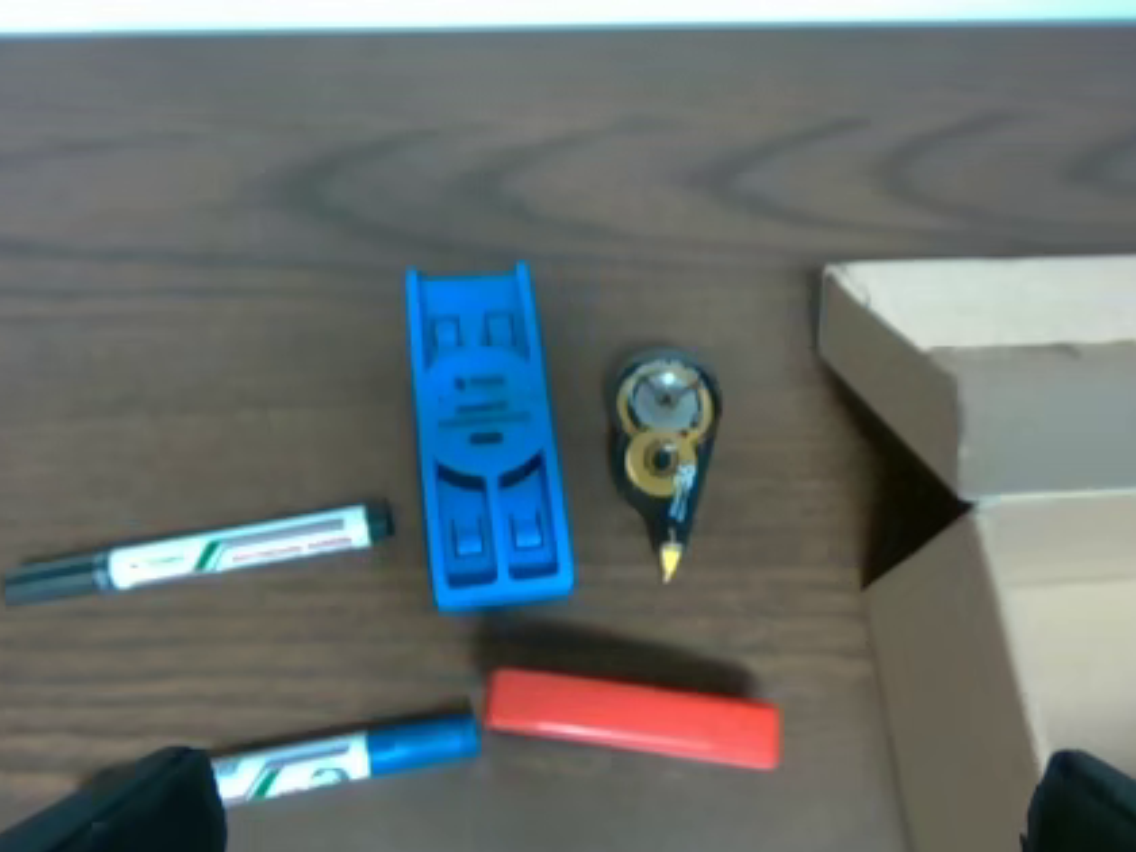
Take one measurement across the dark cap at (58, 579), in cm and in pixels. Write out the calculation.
True size ≈ 3.5 cm
Opposite edges: (2, 588), (104, 572)
Apparent size = √((104 − 2)² + (588 − 572)²) = 103 px
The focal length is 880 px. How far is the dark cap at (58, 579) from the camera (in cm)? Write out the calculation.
Distance from the camera = focal length × true size ÷ apparent size = 880 × 3.5 ÷ 103 = 29.9 cm
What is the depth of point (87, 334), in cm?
36.4
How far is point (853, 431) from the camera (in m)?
0.384
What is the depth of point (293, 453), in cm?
35.5
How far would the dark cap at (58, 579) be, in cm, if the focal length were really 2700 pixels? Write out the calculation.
Distance from the camera = focal length × true size ÷ apparent size = 2700 × 3.5 ÷ 103 = 91.7 cm
